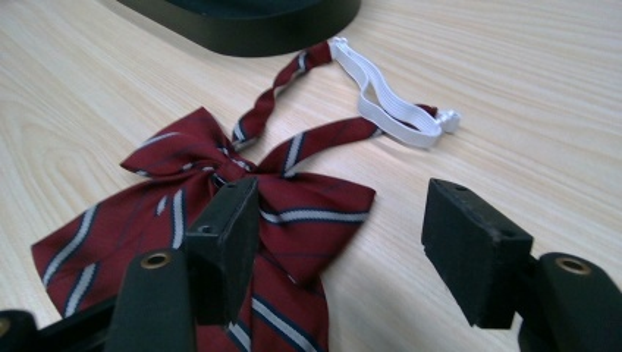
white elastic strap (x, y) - 393,101
